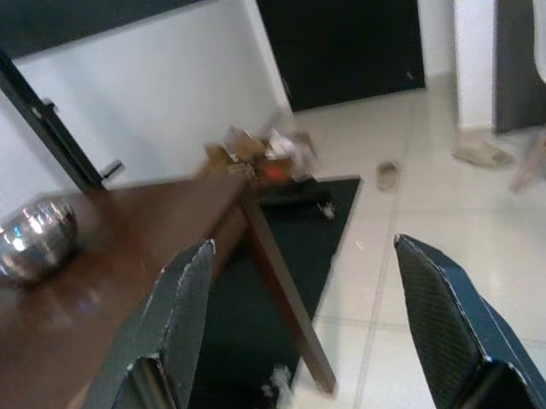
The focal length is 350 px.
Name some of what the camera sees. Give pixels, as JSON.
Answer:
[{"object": "steel bowl", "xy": [35, 234]}]

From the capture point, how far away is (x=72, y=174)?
105.0cm

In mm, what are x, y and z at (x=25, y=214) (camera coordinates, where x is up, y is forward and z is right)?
(-19, 564, -414)

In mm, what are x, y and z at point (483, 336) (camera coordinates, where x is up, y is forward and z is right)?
(-27, 68, 41)

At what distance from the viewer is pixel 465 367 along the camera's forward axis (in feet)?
0.231

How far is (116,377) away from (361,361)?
948 millimetres

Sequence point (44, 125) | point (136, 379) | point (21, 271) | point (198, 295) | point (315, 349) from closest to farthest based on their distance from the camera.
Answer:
point (136, 379), point (198, 295), point (21, 271), point (315, 349), point (44, 125)

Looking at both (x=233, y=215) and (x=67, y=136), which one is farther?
(x=67, y=136)

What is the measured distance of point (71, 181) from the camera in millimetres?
1160

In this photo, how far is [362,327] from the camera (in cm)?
96.8

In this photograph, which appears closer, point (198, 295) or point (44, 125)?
point (198, 295)

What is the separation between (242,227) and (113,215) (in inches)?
12.08

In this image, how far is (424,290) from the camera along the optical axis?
91 millimetres

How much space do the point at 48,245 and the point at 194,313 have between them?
0.522 m

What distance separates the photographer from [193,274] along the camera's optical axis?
0.092 m

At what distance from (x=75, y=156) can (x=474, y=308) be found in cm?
117.2

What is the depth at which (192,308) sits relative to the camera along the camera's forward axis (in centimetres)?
8.7

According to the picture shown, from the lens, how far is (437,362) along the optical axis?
83mm
